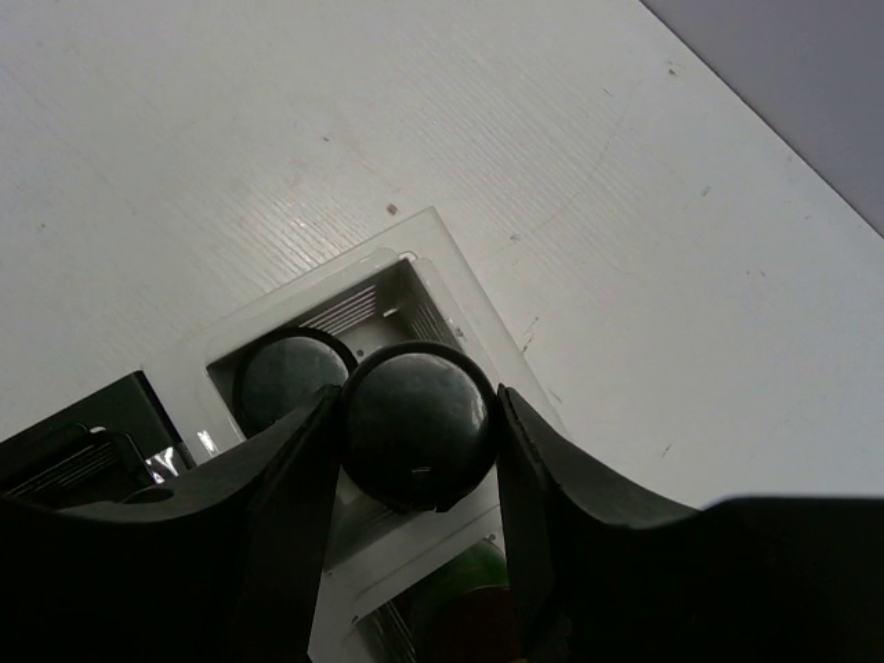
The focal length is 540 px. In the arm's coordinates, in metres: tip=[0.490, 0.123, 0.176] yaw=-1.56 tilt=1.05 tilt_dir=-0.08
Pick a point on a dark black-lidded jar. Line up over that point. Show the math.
Dark black-lidded jar: at (415, 419)
Spot straight below the gripper: (419, 399)
Error right in the picture: about -0.003 m
Error up in the picture: about -0.005 m
Picture right, in the arm's axes = (cos(yaw), sin(yaw)) = (cos(-1.56), sin(-1.56)) = (0.011, -1.000)
Picture up, in the arm's axes = (-sin(yaw), cos(yaw)) = (1.000, 0.011)
Move = error right * picture right + error up * picture up = -0.003 * (0.011, -1.000) + (-0.005) * (1.000, 0.011) = (-0.005, 0.003) m
Goal = tip + move = (0.490, 0.123) + (-0.005, 0.003) = (0.485, 0.126) m
Distance to move = sqrt((-0.005)^2 + 0.003^2) = 0.006 m
Lined up before the move (within 0.02 m)? 0.006 < 0.02, so yes
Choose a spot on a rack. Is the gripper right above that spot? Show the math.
Rack: at (428, 270)
Spot straight below the gripper: (419, 399)
Error right in the picture: about 0.004 m
Error up in the picture: about 0.044 m
Picture right, in the arm's axes = (cos(yaw), sin(yaw)) = (cos(-1.56), sin(-1.56)) = (0.011, -1.000)
Picture up, in the arm's axes = (-sin(yaw), cos(yaw)) = (1.000, 0.011)
Move = error right * picture right + error up * picture up = 0.004 * (0.011, -1.000) + 0.044 * (1.000, 0.011) = (0.044, -0.004) m
Goal = tip + move = (0.490, 0.123) + (0.044, -0.004) = (0.534, 0.119) m
Distance to move = sqrt(0.044^2 + (-0.004)^2) = 0.044 m
Lined up (within 0.02 m)? 0.044 >= 0.02, so no
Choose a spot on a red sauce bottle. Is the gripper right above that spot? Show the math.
Red sauce bottle: at (470, 607)
Spot straight below the gripper: (419, 399)
Error right in the picture: about 0.022 m
Error up in the picture: about -0.068 m
Picture right, in the arm's axes = (cos(yaw), sin(yaw)) = (cos(-1.56), sin(-1.56)) = (0.011, -1.000)
Picture up, in the arm's axes = (-sin(yaw), cos(yaw)) = (1.000, 0.011)
Move = error right * picture right + error up * picture up = 0.022 * (0.011, -1.000) + (-0.068) * (1.000, 0.011) = (-0.068, -0.023) m
Goal = tip + move = (0.490, 0.123) + (-0.068, -0.023) = (0.422, 0.100) m
Distance to move = sqrt((-0.068)^2 + (-0.023)^2) = 0.072 m
Lined up (within 0.02 m)? 0.072 >= 0.02, so no
